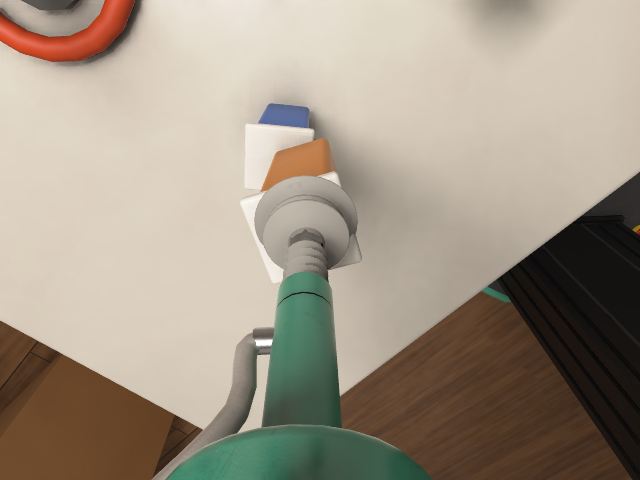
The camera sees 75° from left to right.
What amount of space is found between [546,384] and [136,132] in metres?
1.64

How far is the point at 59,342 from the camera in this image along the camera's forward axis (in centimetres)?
46.9

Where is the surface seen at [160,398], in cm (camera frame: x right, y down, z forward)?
(-19.6, 19.5, 51.3)

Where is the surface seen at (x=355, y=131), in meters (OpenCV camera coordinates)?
(0.031, -0.094, 0.359)

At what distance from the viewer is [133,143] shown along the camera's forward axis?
0.36 meters

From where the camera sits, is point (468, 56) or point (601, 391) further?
point (601, 391)

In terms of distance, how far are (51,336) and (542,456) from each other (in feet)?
6.27

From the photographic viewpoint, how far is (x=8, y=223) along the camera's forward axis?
39.8 centimetres

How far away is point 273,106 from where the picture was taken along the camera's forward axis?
13.10 inches

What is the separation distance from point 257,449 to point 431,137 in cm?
34.1

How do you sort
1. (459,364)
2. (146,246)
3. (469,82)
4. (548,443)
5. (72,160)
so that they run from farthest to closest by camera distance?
1. (548,443)
2. (459,364)
3. (146,246)
4. (72,160)
5. (469,82)

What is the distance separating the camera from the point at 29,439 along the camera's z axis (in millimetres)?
1130

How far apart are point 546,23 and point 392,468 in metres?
0.37

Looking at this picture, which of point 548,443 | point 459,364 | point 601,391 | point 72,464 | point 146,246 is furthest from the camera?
point 548,443

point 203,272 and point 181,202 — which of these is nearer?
point 181,202

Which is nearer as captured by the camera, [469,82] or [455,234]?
[469,82]

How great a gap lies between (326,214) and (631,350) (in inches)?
24.33

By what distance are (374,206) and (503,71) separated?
0.503ft

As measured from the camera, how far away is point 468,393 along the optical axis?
153.7 cm

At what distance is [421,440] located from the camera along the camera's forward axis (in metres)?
1.66

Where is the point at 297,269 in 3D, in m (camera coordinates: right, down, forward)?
(-0.007, 0.010, 0.138)

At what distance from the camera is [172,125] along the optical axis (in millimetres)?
355

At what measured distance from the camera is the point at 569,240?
33.48 inches
